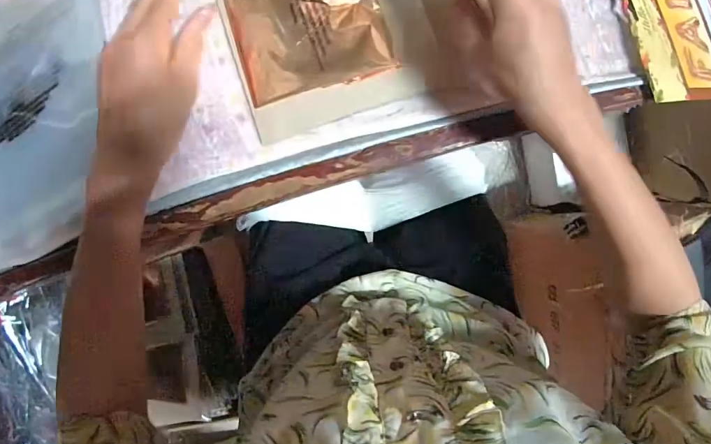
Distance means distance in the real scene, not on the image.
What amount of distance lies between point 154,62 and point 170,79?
0.02 m

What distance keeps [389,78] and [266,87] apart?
99 millimetres

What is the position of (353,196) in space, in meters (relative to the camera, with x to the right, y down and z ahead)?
(-0.003, -0.033, 0.561)

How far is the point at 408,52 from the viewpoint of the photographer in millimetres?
338

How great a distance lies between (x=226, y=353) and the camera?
0.75 metres

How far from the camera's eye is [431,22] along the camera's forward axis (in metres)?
0.34

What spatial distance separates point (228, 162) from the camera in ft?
1.09

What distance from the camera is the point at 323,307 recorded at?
1.532ft

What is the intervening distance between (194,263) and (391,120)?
0.57 meters

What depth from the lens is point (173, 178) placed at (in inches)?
13.02

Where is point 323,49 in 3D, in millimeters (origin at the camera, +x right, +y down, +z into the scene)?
(-24, -139, 327)

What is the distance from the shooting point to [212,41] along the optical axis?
331 millimetres

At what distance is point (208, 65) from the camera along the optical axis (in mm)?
333

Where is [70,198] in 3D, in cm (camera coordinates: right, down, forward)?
(-24.5, -2.2, 31.3)

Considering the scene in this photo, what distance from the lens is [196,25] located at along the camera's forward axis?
267 millimetres

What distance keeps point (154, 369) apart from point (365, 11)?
2.325 ft
